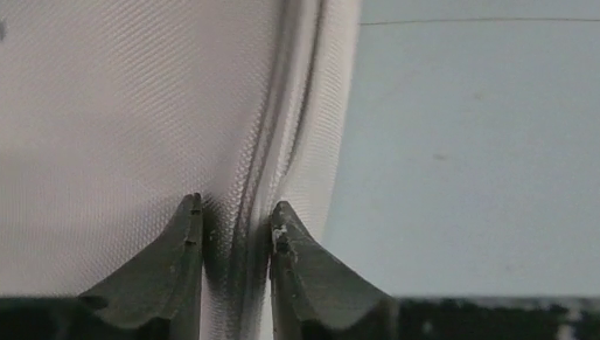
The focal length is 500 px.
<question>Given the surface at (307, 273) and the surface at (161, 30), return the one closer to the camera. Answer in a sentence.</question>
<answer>The surface at (307, 273) is nearer.</answer>
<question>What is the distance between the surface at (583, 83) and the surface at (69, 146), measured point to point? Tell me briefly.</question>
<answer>~0.192 m</answer>
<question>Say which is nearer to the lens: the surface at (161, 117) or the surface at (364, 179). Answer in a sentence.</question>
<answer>The closer one is the surface at (161, 117).</answer>
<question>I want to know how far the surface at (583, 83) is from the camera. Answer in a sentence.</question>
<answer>Its depth is about 0.192 m.</answer>
